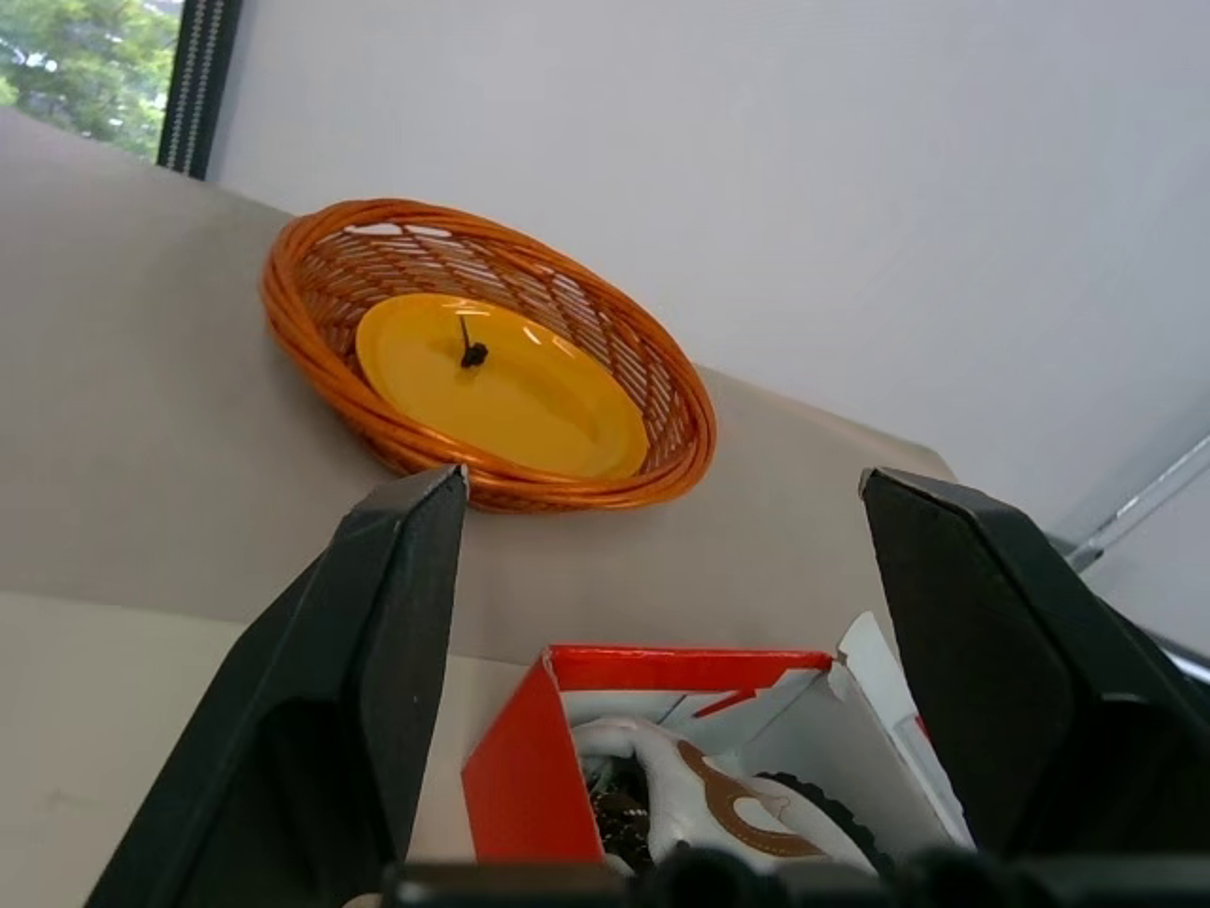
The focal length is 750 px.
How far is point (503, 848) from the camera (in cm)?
24.7
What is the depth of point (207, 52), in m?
0.66
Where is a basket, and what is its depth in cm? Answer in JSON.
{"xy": [346, 256], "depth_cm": 44.1}
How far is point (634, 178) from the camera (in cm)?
77.5
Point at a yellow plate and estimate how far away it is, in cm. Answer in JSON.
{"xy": [543, 407], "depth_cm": 48.7}
